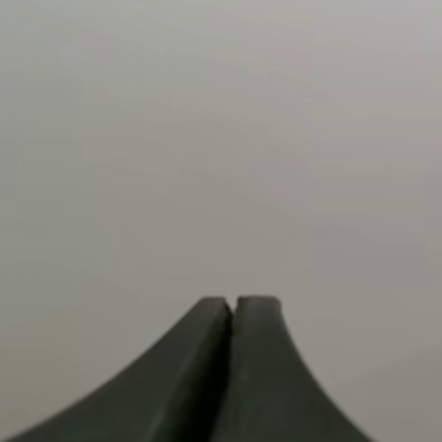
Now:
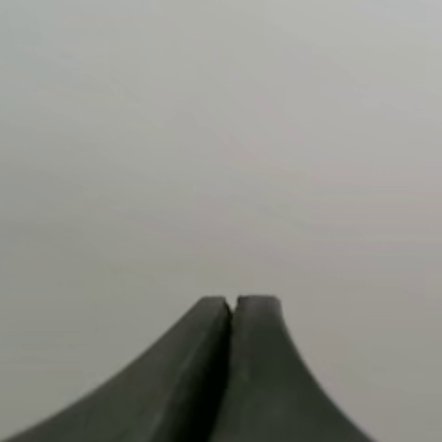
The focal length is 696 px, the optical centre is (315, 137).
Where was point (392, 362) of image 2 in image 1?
[422, 234]
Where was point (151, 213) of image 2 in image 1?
[156, 70]
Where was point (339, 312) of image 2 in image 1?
[364, 180]
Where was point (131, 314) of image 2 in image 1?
[138, 180]
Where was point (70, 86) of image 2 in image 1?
out of view
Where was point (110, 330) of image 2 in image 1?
[116, 196]
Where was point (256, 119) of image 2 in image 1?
out of view
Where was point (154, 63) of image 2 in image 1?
out of view
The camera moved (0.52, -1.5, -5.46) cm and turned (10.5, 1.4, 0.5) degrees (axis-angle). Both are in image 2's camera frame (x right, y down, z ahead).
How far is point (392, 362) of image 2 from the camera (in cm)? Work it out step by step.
Same point in image 1: (422, 234)
Lens distortion: small
Corrected for the turn = (422, 234) rotated by (-10.5, -1.4, -0.5) degrees = (410, 367)
Parallax in x = 410 - 392 = 18 px
Pixels from centre = 410 - 315 = 95 px
Depth = (focal length × move right - pixels from centre × move ahead) / parallax = (696 × 0.52 - 95 × (-5.46)) / 18 = (361.92 - (-518.7)) / 18 = 880.62 / 18 = 48.9 cm
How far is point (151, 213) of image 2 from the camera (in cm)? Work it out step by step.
Same point in image 1: (156, 70)
Lens distortion: small
Corrected for the turn = (156, 70) rotated by (-10.5, -1.4, -0.5) degrees = (138, 199)
Parallax in y = 199 - 213 = -14 px
Pixels from centre = 199 - 137 = 62 px
Depth = (focal length × move down - pixels from centre × move ahead) / parallax = (696 × (-1.5) - 62 × (-5.46)) / (-14) = (-1044 - (-338.52)) / (-14) = -705.48 / (-14) = 50.4 cm
